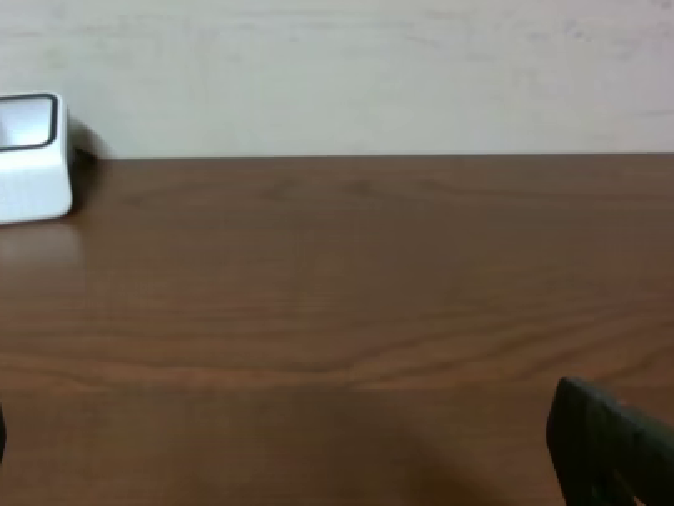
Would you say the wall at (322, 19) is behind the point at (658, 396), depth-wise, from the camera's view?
yes
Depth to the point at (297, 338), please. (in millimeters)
367 mm
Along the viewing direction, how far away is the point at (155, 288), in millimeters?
403 mm
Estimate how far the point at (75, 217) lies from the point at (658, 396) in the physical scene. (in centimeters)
46.9 cm
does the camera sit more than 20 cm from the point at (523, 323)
yes
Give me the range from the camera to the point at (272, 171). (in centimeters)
58.6 cm
